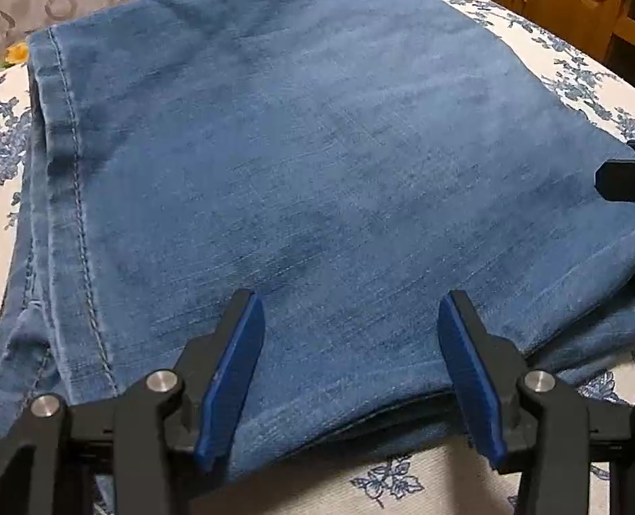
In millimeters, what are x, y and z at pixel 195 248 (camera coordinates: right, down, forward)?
(-40, -2, 134)

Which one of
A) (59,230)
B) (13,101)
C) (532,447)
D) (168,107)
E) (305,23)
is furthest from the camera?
(13,101)

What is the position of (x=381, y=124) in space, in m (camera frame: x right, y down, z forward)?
(0.027, -0.057, 0.169)

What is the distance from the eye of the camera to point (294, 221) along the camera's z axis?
0.465ft

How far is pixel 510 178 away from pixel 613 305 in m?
0.069

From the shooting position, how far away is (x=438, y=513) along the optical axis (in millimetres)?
103

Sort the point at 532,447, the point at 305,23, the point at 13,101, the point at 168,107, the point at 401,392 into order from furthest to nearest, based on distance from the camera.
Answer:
1. the point at 13,101
2. the point at 305,23
3. the point at 168,107
4. the point at 401,392
5. the point at 532,447

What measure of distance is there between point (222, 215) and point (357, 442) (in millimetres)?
87

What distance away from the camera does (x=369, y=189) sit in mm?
150

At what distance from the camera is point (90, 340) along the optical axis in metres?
0.112

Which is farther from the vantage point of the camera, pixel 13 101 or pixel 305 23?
pixel 13 101

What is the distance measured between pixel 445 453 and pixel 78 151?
0.574 ft

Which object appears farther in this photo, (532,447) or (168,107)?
(168,107)

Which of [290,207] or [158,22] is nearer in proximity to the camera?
[290,207]

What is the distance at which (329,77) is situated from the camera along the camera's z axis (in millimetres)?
185

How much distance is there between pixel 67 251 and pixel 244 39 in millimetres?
138

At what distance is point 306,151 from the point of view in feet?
0.525

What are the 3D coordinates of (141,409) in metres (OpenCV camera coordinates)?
(-0.034, 0.030, 0.072)

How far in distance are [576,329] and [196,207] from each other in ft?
0.466

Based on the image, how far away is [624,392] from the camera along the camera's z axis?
0.387 ft

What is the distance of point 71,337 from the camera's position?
0.111 metres

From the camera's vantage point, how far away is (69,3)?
4.584 ft
